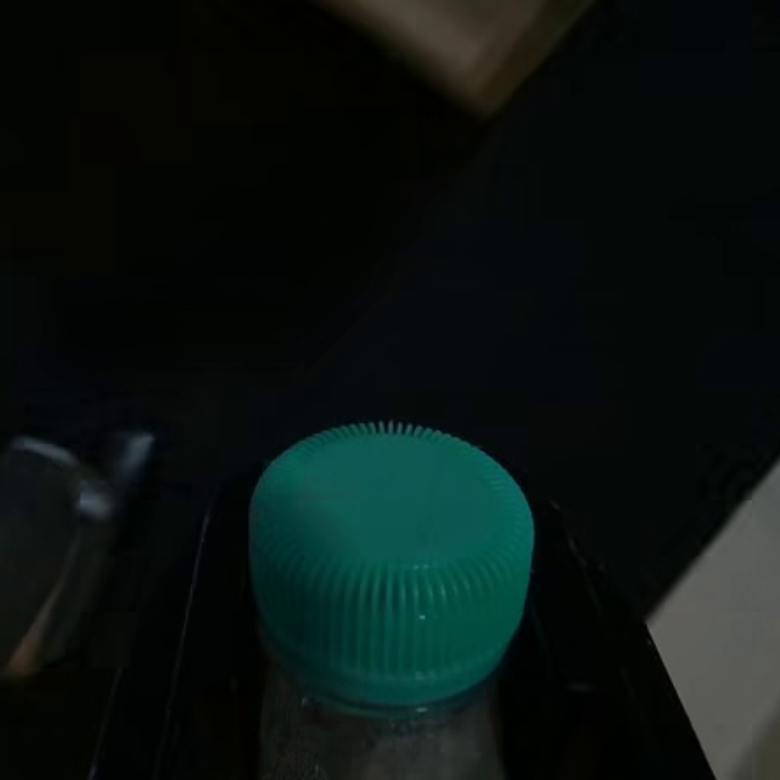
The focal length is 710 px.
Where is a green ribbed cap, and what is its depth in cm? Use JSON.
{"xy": [392, 534], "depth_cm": 6.6}
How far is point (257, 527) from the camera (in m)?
0.070
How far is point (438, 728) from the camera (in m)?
0.067
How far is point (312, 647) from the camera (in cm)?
6.5
